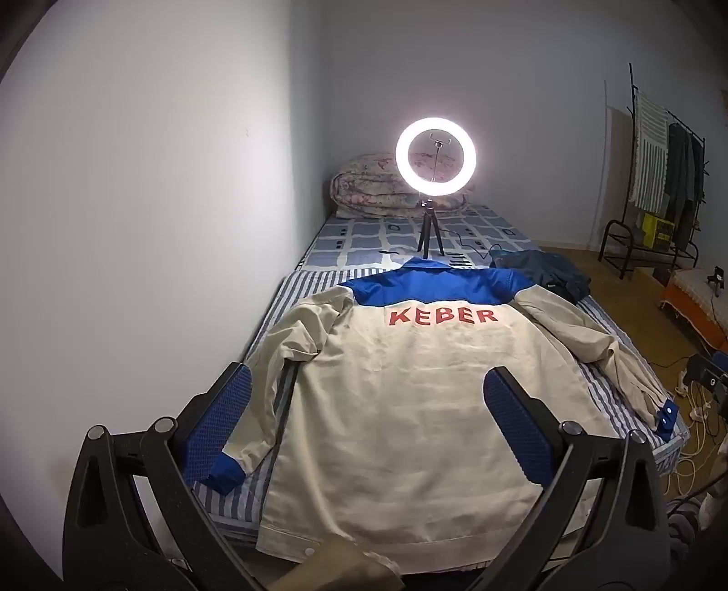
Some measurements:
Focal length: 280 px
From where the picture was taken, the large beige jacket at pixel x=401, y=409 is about 406 millimetres away.
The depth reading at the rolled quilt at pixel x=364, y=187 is 1377 millimetres.
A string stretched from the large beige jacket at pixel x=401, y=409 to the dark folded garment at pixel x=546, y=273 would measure 605 millimetres.
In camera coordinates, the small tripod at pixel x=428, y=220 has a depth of 962 millimetres.
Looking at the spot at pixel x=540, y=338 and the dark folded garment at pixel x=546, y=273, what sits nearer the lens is the spot at pixel x=540, y=338.
